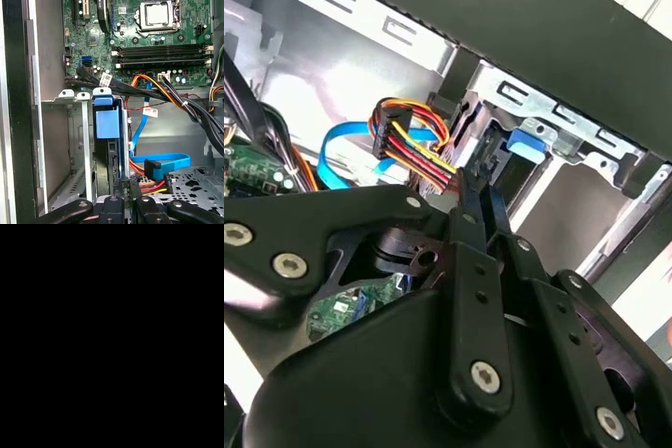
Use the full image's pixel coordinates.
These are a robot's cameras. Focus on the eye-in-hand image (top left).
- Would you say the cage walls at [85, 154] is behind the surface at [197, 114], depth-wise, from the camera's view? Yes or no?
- no
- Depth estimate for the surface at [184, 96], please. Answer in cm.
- 30.9 cm
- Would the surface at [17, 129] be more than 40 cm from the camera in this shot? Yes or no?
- no
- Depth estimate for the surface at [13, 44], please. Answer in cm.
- 16.0 cm
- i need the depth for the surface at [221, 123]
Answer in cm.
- 23.2 cm
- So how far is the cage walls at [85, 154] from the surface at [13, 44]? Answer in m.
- 0.118 m
